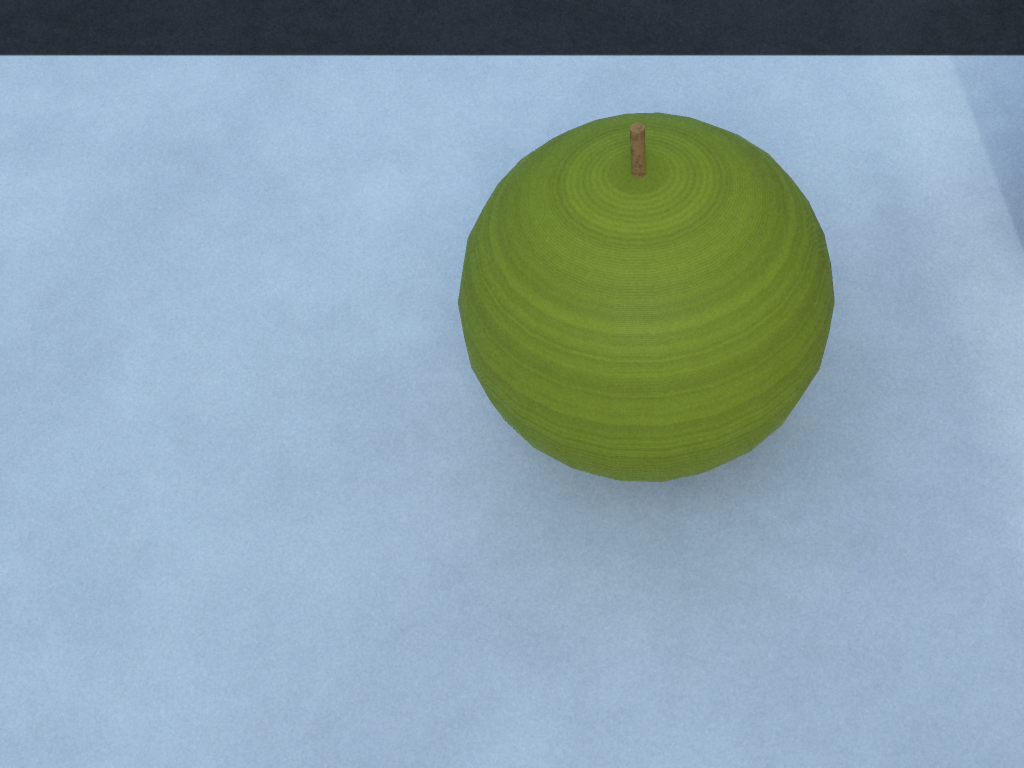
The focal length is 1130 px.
Estimate the distance from the camera to pixel <673, 251>. -> 18.8 cm.
Estimate the distance from the camera to pixel <375, 485>. -> 24.3 cm.
Estimate the distance from the camera to pixel <594, 466>. -> 21.0 cm.
